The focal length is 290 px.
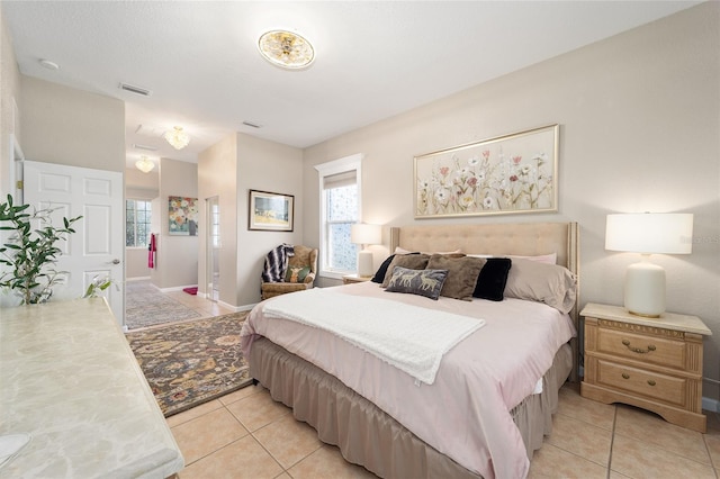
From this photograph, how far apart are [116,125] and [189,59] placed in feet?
5.36

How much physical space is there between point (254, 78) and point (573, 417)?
399cm

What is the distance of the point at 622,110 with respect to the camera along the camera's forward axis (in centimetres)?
237

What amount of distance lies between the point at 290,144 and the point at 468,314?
4.40m

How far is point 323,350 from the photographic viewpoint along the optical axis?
1731 mm

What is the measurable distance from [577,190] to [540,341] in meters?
1.66

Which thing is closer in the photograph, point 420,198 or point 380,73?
point 380,73

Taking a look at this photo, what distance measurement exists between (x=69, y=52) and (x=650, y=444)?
530cm

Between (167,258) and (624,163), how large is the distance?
24.7 ft

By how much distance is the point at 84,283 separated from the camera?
11.0ft

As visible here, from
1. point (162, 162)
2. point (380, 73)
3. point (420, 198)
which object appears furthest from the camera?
point (162, 162)

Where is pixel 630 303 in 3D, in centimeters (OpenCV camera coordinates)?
(192, 45, 208)

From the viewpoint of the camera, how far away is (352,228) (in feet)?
13.1

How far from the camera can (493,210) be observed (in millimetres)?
3035

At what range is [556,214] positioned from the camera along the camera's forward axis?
2.68 meters

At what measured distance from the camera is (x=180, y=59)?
2.73 metres

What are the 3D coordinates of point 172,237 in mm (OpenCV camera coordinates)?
(-4118, -37, 6430)

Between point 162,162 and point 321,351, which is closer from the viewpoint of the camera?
point 321,351

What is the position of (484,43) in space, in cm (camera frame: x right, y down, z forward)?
(106, -167, 249)

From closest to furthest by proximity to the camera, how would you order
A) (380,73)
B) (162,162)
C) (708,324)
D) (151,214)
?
(708,324)
(380,73)
(162,162)
(151,214)

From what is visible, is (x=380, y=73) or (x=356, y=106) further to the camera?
(x=356, y=106)

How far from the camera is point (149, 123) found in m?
4.24

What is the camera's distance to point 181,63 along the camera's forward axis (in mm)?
2799
